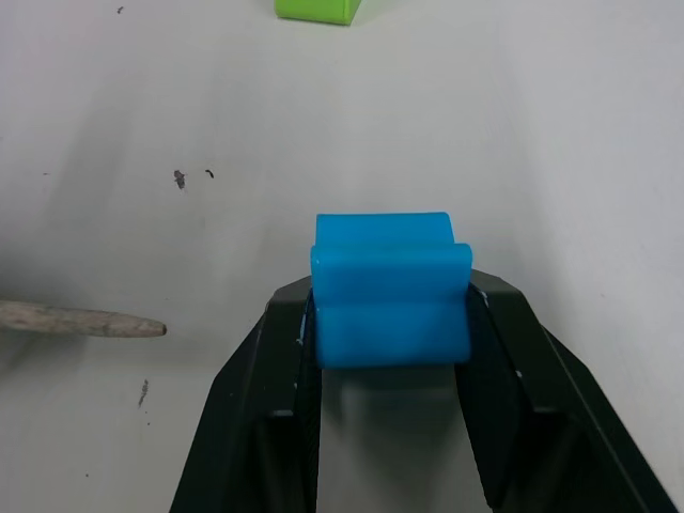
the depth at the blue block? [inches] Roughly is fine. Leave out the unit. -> 3
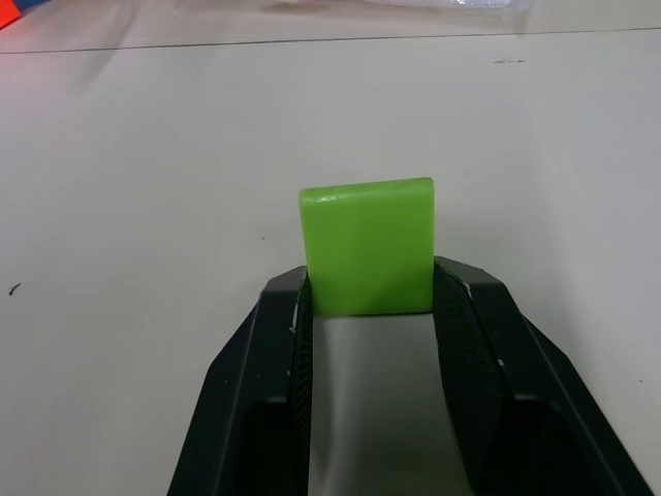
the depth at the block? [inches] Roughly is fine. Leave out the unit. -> 3
